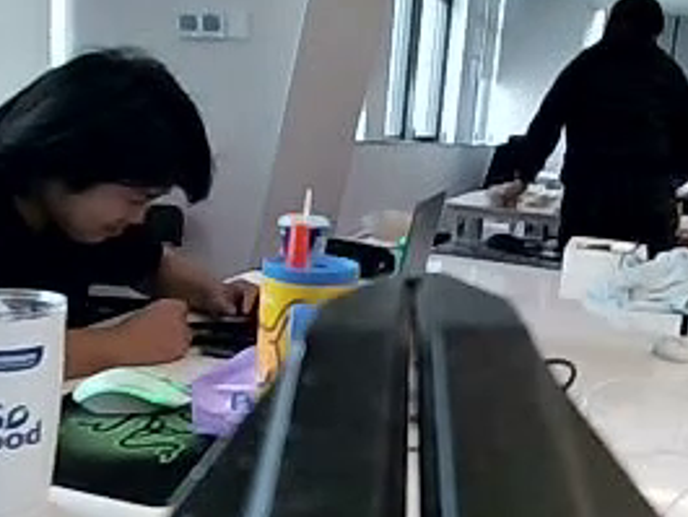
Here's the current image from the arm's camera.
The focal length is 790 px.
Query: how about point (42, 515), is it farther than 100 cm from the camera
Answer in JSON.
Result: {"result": false}
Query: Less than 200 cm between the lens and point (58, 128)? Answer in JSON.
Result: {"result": true}
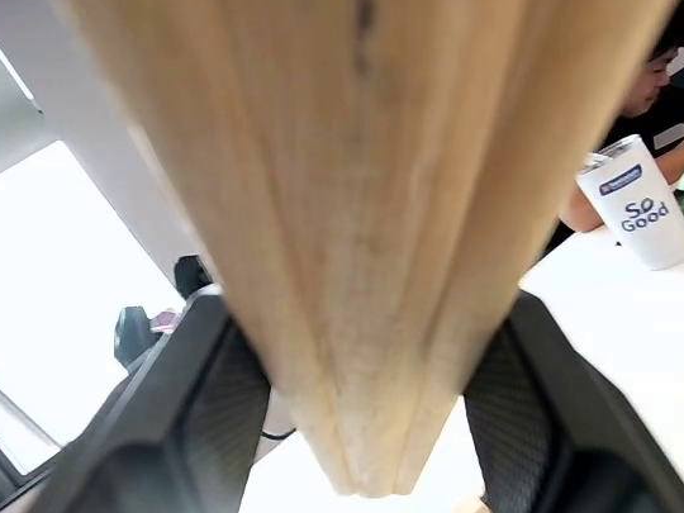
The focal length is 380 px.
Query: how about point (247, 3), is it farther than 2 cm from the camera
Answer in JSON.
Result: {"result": true}
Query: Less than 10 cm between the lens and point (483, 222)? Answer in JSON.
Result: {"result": true}
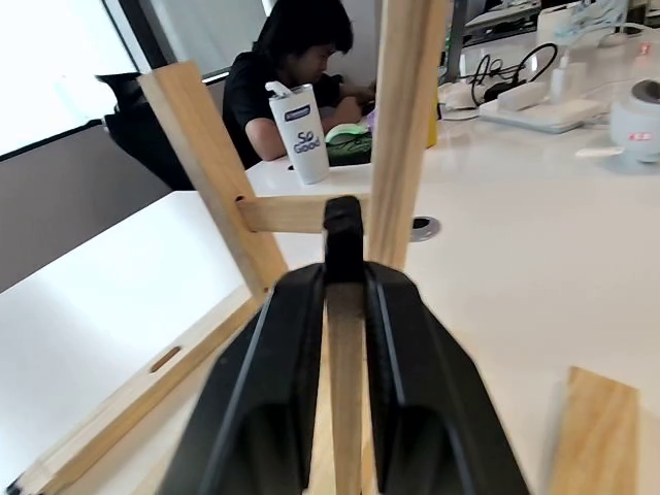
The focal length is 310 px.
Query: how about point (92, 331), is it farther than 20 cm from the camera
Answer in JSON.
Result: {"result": true}
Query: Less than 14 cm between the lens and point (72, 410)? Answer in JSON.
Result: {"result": false}
